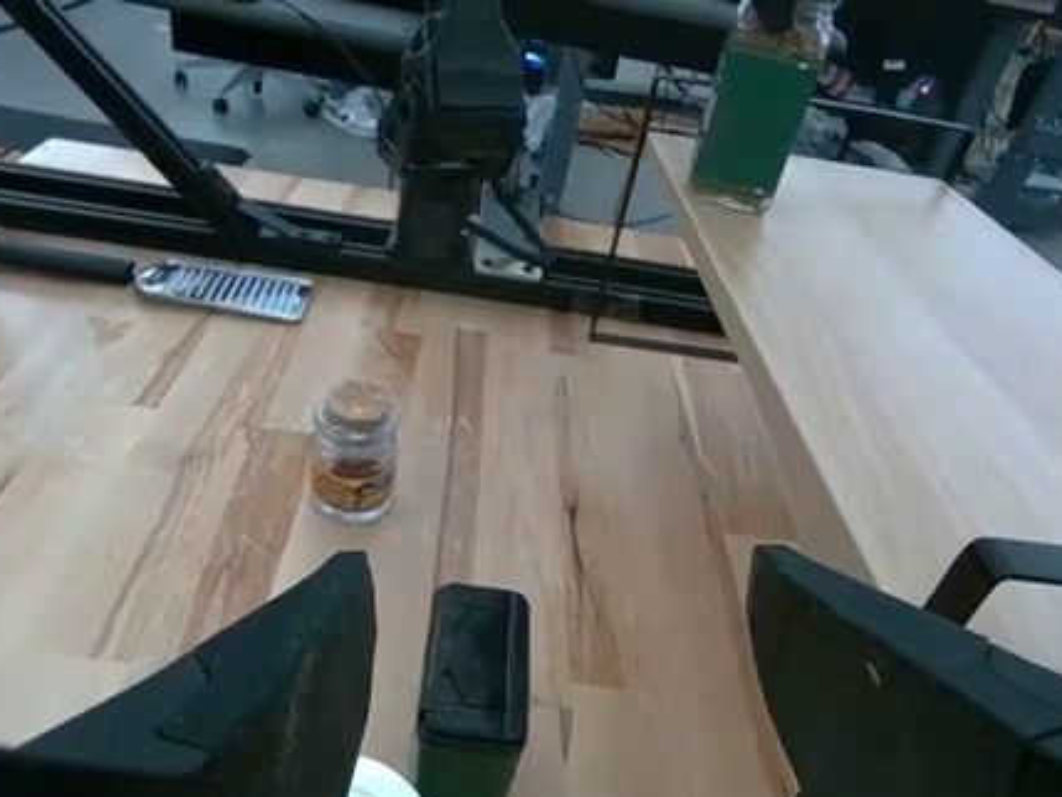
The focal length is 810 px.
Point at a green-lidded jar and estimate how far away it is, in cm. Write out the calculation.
Position in the image: (778, 45)
Edges: (715, 83), (805, 113)
Size in pixels = √((805 - 715)² + (113 - 83)²) = 95 px
Actual size ≈ 4.4 cm
Distance = focal length × actual size / size in pixels = 810 × 4.4 / 95 = 37.5 cm
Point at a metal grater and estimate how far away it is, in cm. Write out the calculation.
Position in the image: (228, 288)
Edges: (137, 274), (308, 302)
Size in pixels = √((308 - 137)² + (302 - 274)²) = 173 px
Actual size ≈ 11.6 cm
Distance = focal length × actual size / size in pixels = 810 × 11.6 / 173 = 54.3 cm
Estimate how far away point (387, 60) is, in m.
0.874
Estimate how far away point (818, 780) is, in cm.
8.9
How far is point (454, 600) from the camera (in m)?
0.256
